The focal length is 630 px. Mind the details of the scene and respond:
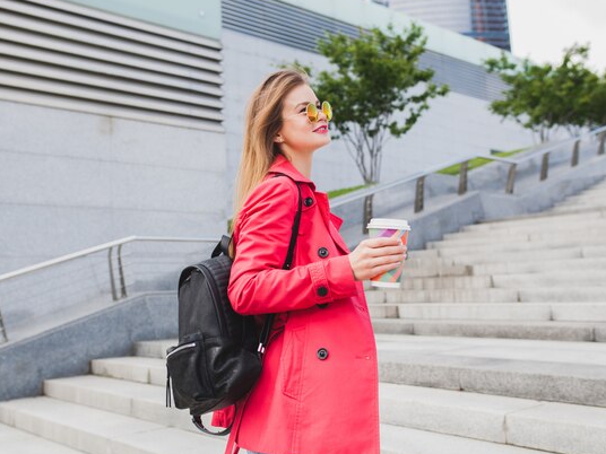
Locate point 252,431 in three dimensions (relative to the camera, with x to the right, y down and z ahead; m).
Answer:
(-0.14, 0.58, 1.80)

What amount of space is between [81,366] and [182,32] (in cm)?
560

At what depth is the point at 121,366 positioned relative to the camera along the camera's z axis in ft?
21.4

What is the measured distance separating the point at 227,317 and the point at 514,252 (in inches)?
281

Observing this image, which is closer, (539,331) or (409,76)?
(539,331)

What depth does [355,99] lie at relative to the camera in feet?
48.5

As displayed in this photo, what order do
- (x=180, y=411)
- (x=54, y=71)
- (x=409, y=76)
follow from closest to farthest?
1. (x=180, y=411)
2. (x=54, y=71)
3. (x=409, y=76)

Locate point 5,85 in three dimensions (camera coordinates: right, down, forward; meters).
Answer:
(-3.90, -1.86, 8.27)

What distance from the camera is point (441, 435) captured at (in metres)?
3.78

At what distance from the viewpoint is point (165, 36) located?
988 centimetres

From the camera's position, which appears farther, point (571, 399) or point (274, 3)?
point (274, 3)

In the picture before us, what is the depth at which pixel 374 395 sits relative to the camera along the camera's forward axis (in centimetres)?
176

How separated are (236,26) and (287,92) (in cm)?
1726

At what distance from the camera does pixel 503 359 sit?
14.3ft

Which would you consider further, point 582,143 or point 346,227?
point 582,143

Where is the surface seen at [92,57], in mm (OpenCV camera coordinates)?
(-3018, -2435, 9037)

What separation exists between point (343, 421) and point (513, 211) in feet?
35.5

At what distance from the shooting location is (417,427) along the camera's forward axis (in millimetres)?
3957

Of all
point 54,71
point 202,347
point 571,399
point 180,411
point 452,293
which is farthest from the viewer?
point 54,71

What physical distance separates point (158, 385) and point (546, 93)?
1637 cm

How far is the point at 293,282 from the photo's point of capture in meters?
1.67

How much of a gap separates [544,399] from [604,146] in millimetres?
14253

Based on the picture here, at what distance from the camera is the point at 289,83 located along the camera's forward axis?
6.44 ft
